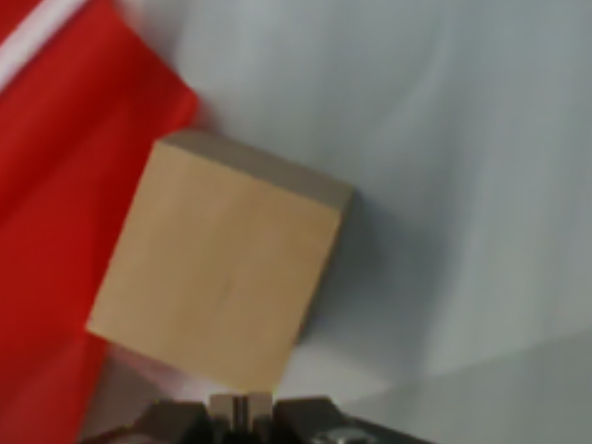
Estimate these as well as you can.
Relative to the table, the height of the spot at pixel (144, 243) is 5.8 cm.
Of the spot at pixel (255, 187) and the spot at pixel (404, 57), the spot at pixel (255, 187) is higher.
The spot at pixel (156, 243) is 5.8 cm above the table.
